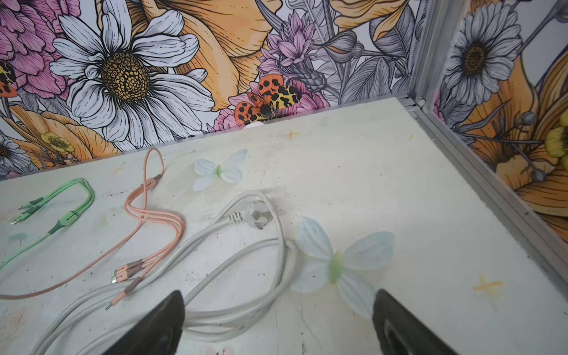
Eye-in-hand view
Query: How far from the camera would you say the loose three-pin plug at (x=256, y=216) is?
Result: Approximately 248 mm.
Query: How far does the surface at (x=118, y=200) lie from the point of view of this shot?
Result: Approximately 358 mm.
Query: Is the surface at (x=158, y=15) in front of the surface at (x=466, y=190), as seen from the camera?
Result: No.
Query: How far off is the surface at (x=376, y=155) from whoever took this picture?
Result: Approximately 292 mm.
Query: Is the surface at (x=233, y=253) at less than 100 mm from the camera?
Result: No.
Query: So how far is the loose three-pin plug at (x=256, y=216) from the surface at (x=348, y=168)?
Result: Approximately 147 mm.
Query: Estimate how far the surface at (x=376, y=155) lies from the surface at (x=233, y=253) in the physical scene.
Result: Approximately 236 mm.
